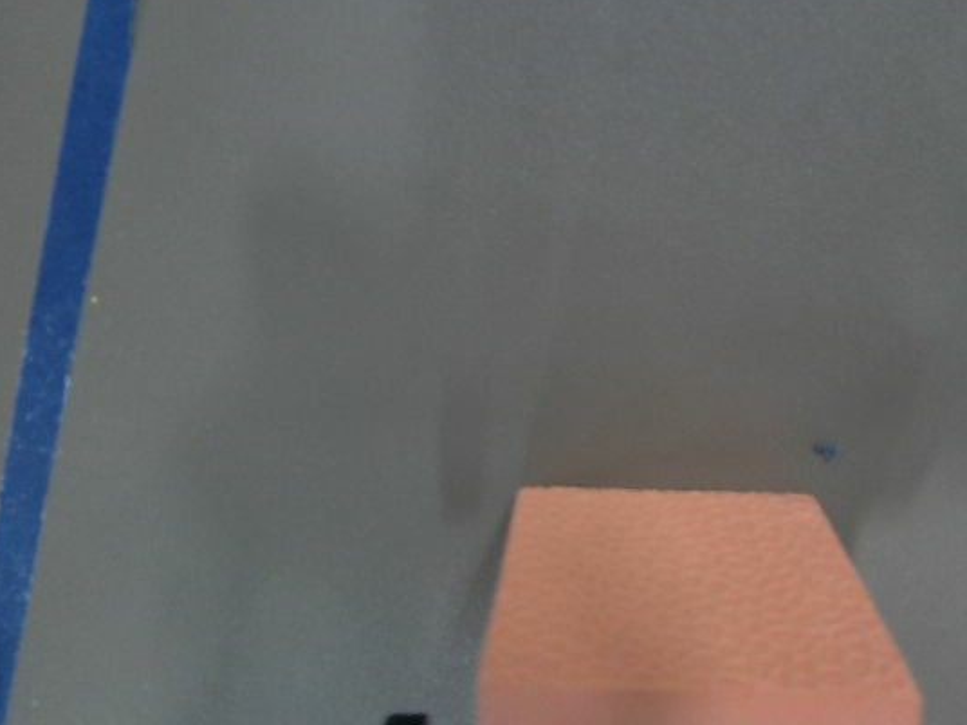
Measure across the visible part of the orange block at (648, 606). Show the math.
True size ≈ 5.8 cm
Opposite edges: (495, 606), (874, 606)
Size in pixels = 874 - 495 = 379 px
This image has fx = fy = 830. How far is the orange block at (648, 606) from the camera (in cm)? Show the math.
Distance = focal length × true size / size in pixels = 830 × 5.8 / 379 = 12.7 cm
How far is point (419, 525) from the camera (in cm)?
17.8
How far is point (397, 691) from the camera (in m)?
0.188
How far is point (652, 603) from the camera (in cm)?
12.8
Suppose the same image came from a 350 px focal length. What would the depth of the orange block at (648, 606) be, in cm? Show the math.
Distance = focal length × true size / size in pixels = 350 × 5.8 / 379 = 5.4 cm
